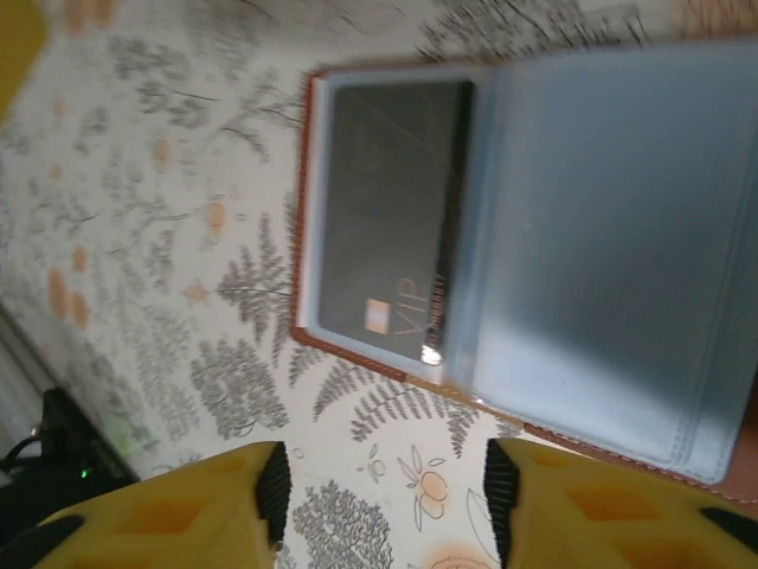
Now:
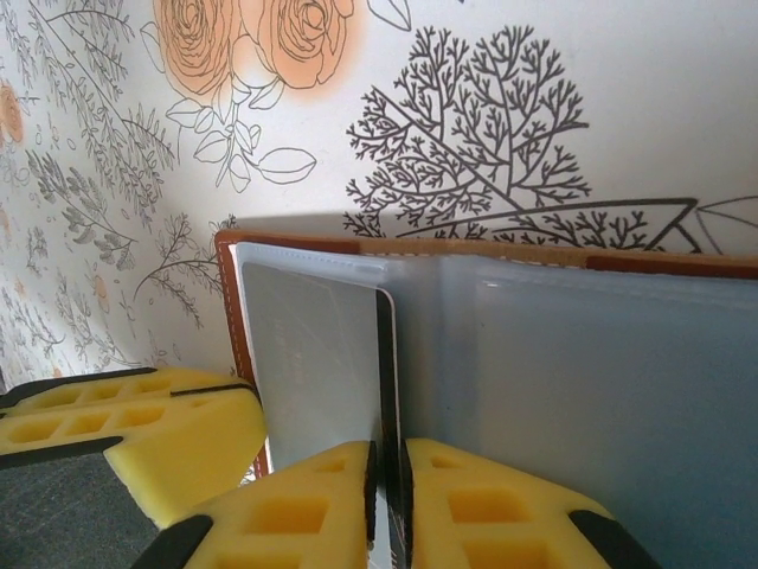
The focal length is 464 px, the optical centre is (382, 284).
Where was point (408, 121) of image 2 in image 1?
out of view
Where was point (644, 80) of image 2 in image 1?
out of view
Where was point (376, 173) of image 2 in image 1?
[443, 14]
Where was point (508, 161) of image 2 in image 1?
out of view
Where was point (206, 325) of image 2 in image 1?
[272, 159]
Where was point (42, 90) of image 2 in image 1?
out of view
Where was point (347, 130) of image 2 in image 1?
out of view
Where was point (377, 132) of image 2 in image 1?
out of view
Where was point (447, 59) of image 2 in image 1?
out of view
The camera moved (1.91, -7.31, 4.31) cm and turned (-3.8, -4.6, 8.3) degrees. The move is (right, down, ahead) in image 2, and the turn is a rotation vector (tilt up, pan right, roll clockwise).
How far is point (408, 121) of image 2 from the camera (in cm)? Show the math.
Same point in image 1: out of view, so can't triangulate
Depth ≈ 8.5 cm
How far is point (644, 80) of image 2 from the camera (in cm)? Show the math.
Same point in image 1: out of view, so can't triangulate
Depth ≈ 6.0 cm
